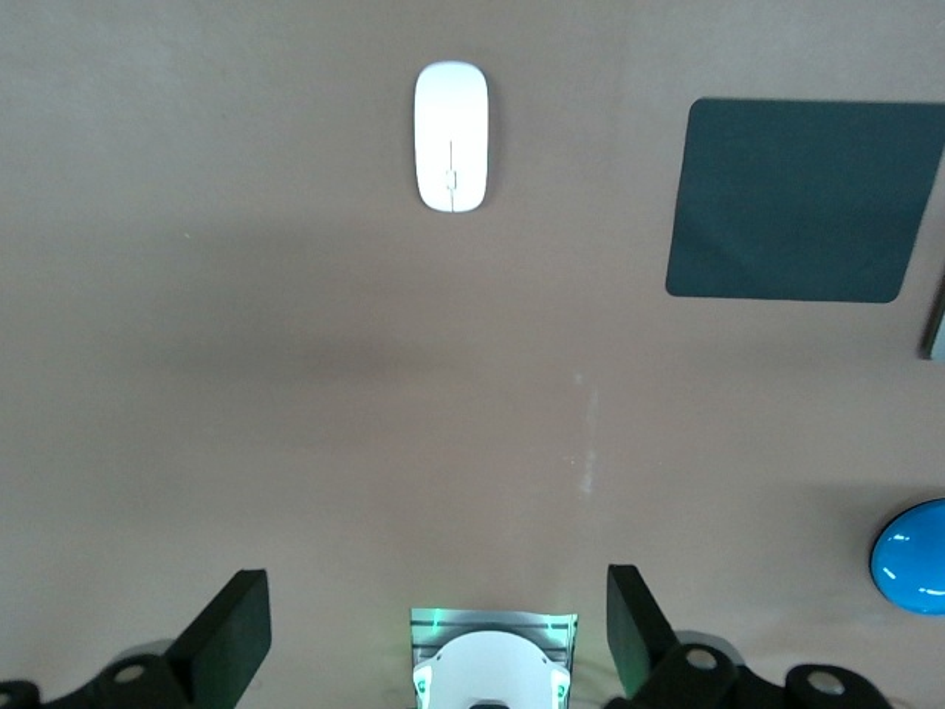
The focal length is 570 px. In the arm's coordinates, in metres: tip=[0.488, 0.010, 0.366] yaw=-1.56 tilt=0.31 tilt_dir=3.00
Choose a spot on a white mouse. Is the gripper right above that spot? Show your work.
White mouse: at (451, 99)
Going straight down, the gripper lands at: (484, 267)
Offset right in the image ~ -0.025 m
Offset up in the image ~ 0.136 m
Image right, in the arm's axes = (cos(yaw), sin(yaw)) = (cos(-1.56), sin(-1.56)) = (0.011, -1.000)
Image up, in the arm's axes = (-sin(yaw), cos(yaw)) = (1.000, 0.011)
Move = offset right * image right + offset up * image up = -0.025 * (0.011, -1.000) + 0.136 * (1.000, 0.011) = (0.136, 0.026) m
New position = tip + move = (0.488, 0.010) + (0.136, 0.026) = (0.624, 0.036) m
Length of the move = sqrt(0.136**2 + 0.026**2) = 0.138 m
Lined up (within 0.02 m)? 0.138 >= 0.02, so no
